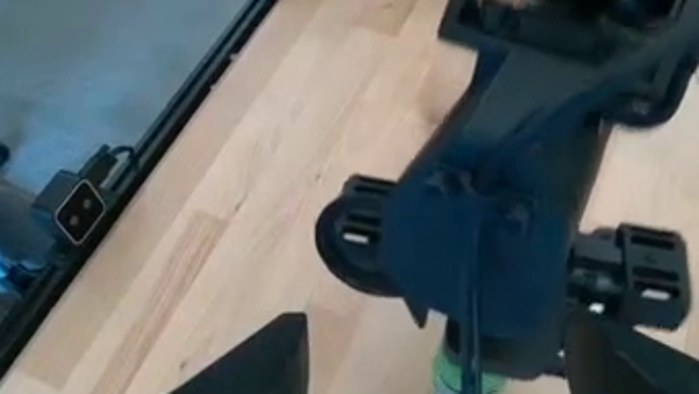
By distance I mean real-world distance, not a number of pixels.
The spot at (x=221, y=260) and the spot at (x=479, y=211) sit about 38.3cm from each other.
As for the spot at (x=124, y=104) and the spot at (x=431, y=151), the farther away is the spot at (x=124, y=104).
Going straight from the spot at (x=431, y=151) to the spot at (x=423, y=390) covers 31.7cm.
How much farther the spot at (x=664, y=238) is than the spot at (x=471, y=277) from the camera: 10.2cm.
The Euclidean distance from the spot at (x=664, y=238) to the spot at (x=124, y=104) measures 164.6cm.
